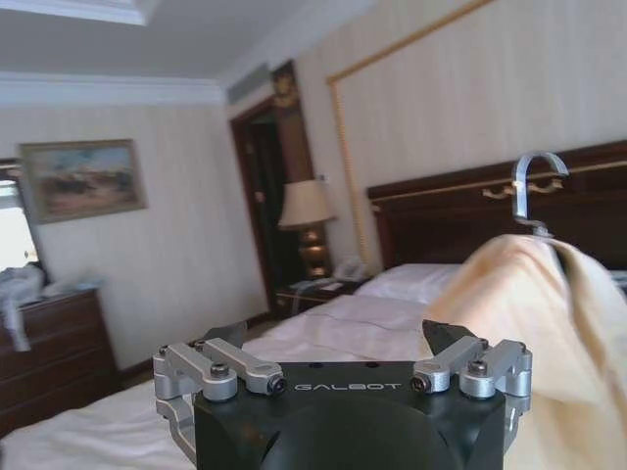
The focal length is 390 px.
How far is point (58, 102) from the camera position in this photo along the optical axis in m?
3.012

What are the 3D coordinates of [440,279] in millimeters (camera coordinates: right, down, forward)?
(636, 201, 1966)

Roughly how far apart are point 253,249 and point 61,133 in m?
1.950

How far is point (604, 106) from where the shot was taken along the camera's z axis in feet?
5.182

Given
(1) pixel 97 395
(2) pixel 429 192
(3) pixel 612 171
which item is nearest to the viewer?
(3) pixel 612 171

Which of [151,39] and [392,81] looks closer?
[392,81]

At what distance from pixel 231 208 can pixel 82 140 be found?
1.408 meters

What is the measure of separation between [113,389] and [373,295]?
2036 mm

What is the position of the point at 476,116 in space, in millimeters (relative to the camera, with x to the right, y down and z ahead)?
(834, -643, 1991)

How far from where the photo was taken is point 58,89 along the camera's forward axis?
118.61 inches

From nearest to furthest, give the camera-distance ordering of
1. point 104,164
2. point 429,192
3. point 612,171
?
1. point 612,171
2. point 429,192
3. point 104,164

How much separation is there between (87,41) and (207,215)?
1.689m

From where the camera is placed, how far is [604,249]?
1.652 meters

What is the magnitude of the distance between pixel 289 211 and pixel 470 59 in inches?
58.11

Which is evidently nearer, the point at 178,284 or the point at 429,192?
the point at 429,192

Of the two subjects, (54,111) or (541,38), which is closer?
(541,38)

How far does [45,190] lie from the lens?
292.7 cm

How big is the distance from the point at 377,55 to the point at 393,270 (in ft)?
4.348

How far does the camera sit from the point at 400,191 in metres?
2.400

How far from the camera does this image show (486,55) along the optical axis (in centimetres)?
189.0

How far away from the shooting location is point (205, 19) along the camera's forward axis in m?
2.590

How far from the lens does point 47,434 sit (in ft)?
4.085

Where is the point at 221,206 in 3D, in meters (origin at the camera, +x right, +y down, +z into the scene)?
(-0.934, -0.340, 3.860)
